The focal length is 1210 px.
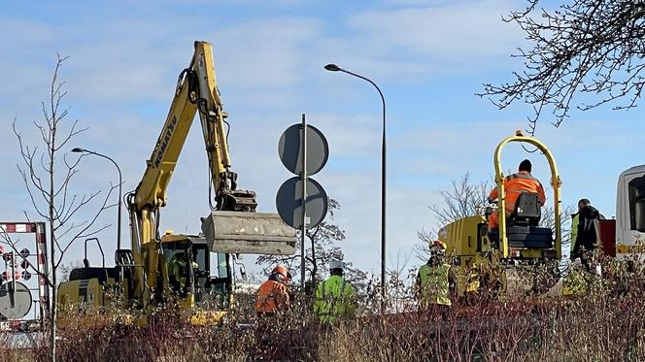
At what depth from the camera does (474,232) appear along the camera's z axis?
58.7 feet

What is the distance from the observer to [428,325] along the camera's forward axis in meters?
9.70

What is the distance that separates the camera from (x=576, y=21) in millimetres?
10242

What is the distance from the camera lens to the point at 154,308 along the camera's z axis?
1225 centimetres

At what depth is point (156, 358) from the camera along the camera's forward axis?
11.3 meters

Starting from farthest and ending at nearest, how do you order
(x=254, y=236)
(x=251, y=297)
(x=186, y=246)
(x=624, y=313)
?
(x=186, y=246), (x=254, y=236), (x=251, y=297), (x=624, y=313)

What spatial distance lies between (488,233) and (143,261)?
22.9 ft

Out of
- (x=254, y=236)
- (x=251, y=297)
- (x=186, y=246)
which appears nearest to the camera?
(x=251, y=297)

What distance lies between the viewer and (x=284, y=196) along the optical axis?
1145 centimetres

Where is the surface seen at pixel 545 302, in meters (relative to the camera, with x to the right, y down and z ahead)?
(1.73, 0.94, 9.42)

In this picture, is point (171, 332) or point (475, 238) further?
point (475, 238)

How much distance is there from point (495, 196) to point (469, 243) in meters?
1.05

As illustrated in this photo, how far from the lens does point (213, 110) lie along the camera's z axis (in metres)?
19.7

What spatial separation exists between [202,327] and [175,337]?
363 mm

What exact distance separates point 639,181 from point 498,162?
2.26 meters

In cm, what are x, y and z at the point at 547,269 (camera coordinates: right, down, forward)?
(195, 77, 1055)

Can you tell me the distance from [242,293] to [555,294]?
329 cm

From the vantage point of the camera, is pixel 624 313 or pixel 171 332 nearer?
pixel 624 313

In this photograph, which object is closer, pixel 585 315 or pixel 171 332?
pixel 585 315

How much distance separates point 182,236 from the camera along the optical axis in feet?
67.9

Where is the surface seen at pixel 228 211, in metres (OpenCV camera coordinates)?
(-1.33, 0.43, 17.28)

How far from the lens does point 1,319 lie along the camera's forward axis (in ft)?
58.2

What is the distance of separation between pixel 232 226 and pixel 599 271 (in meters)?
8.24
